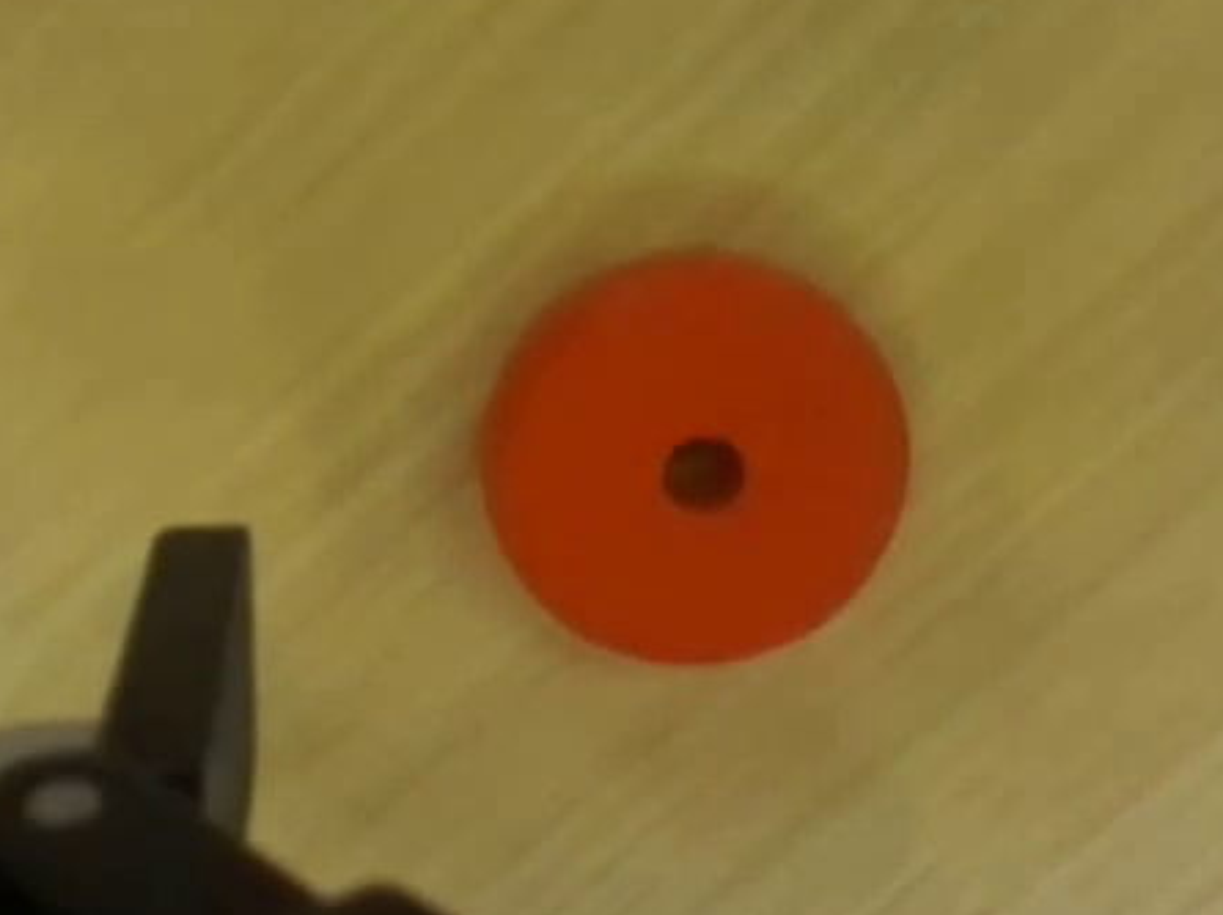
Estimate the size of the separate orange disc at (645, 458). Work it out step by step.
Physical size ≈ 3.7 cm
Opposite edges: (482, 458), (908, 458)
Apparent size = 908 - 482 = 426 px
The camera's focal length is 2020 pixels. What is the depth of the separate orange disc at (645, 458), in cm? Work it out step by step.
Distance = focal length · physical size / apparent size = 2020 · 3.7 / 426 = 17.5 cm
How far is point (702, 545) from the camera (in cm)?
17.6
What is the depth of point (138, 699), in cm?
12.9
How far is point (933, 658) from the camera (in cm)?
19.0
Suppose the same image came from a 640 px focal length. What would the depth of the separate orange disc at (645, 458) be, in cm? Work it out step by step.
Distance = focal length · physical size / apparent size = 640 · 3.7 / 426 = 5.6 cm
